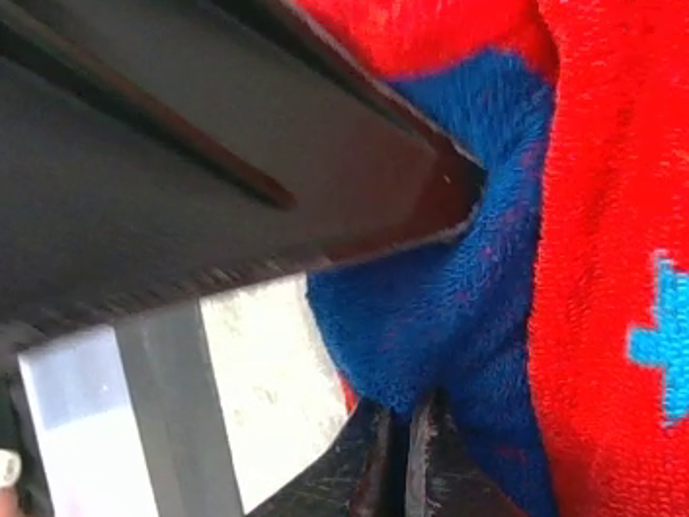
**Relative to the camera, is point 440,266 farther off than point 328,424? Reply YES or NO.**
NO.

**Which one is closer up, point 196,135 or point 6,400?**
Point 196,135.

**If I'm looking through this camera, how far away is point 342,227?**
Approx. 11.7 cm.

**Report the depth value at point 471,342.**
Approx. 12.6 cm.

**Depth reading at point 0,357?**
Approx. 9.7 cm.

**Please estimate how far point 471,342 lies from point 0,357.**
Approx. 6.9 cm.

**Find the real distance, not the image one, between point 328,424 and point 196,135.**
Approx. 14.1 cm.

